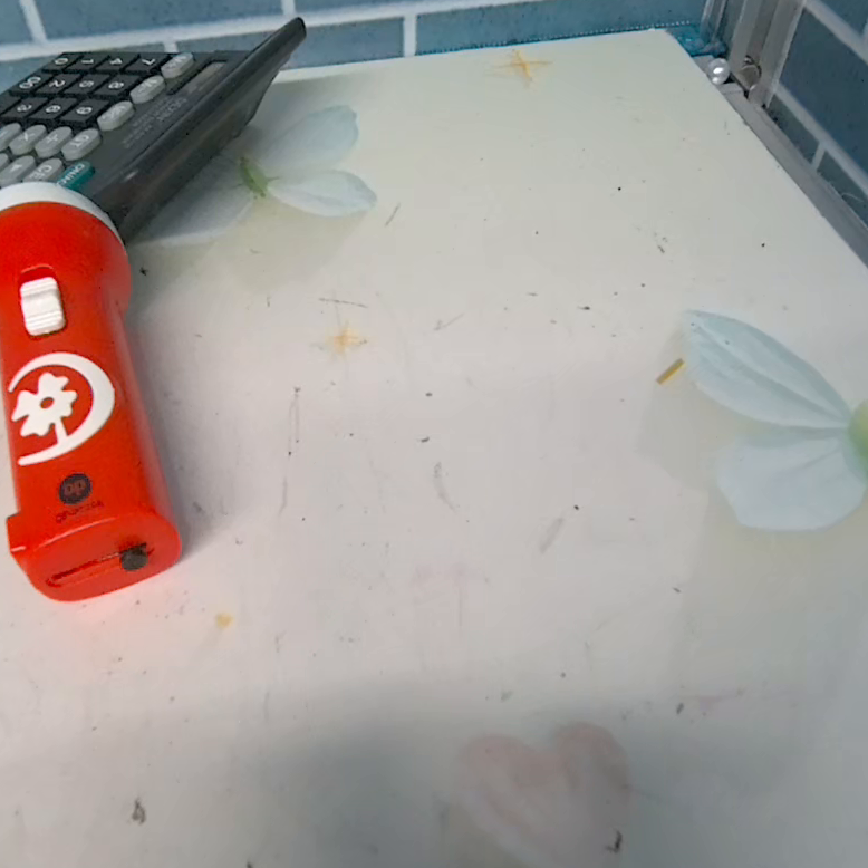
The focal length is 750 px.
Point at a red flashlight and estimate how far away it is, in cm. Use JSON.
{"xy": [93, 532], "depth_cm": 17.6}
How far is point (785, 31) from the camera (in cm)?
37.6
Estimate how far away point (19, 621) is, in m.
0.193
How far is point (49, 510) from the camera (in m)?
0.177
